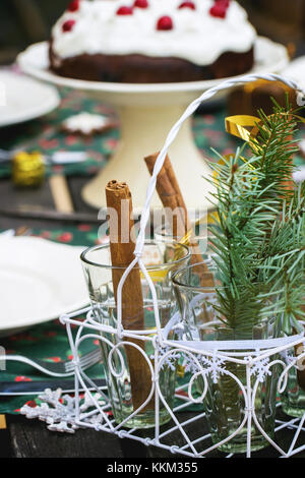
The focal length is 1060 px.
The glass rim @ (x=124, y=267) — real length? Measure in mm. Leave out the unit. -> 70
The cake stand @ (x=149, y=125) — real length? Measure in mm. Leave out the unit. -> 280
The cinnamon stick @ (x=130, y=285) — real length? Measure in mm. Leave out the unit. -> 143
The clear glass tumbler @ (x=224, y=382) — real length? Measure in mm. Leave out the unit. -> 119
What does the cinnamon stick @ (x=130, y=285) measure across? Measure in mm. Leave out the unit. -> 17
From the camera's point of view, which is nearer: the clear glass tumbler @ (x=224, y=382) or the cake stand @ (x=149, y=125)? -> clear glass tumbler
